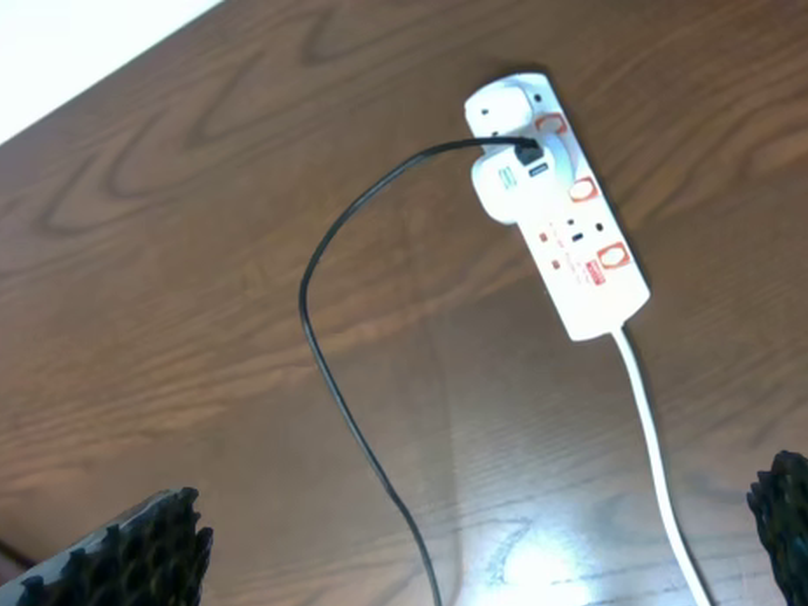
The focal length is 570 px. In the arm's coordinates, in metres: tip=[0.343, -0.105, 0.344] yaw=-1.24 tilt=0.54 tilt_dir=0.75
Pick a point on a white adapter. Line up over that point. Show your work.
White adapter: pixel (505, 175)
Where the gripper would land: (570, 385)
Error right in the picture ~ -0.040 m
Error up in the picture ~ 0.147 m
Picture right, in the arm's axes = (cos(yaw), sin(yaw)) = (cos(-1.24), sin(-1.24)) = (0.325, -0.946)
Picture up, in the arm's axes = (-sin(yaw), cos(yaw)) = (0.946, 0.325)
Move = error right * picture right + error up * picture up = -0.040 * (0.325, -0.946) + 0.147 * (0.946, 0.325) = (0.126, 0.086) m
New position = tip + move = (0.343, -0.105) + (0.126, 0.086) = (0.469, -0.019) m
Length of the move = sqrt(0.126**2 + 0.086**2) = 0.153 m
Lined up already (within 0.02 m)? 0.153 >= 0.02, so no
